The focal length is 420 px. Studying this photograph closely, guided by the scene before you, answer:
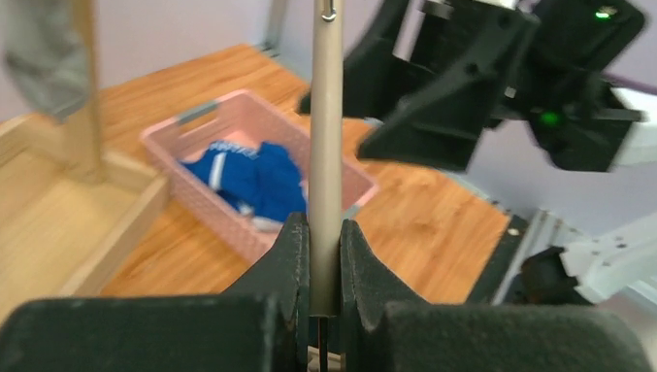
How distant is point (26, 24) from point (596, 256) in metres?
0.582

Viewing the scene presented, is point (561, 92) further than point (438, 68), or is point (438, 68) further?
point (561, 92)

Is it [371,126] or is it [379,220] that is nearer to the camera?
[379,220]

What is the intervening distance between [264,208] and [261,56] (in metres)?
0.480

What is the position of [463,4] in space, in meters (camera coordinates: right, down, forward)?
(0.088, -0.119, 0.269)

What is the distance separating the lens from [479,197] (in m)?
0.822

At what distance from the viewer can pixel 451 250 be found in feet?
2.297

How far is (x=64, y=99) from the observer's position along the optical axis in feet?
0.966

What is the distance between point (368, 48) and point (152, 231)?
0.421 m

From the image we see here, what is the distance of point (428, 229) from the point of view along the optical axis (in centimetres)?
71.9

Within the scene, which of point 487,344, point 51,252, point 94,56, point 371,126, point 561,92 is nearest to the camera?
point 487,344

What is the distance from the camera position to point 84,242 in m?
0.532

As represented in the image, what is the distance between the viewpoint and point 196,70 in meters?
0.855

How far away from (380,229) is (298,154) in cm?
18.4

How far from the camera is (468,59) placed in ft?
0.787

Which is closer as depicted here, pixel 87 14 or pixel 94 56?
pixel 87 14

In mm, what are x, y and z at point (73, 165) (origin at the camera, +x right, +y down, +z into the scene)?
(-352, -28, 576)

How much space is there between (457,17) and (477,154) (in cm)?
64.9

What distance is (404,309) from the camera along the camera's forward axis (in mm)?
35

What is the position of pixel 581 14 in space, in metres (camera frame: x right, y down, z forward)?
(0.173, -0.117, 0.278)

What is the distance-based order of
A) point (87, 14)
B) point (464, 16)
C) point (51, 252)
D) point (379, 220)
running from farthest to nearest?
point (379, 220) > point (51, 252) > point (87, 14) > point (464, 16)

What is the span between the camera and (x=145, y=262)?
54.2 centimetres

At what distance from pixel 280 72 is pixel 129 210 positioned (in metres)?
0.519
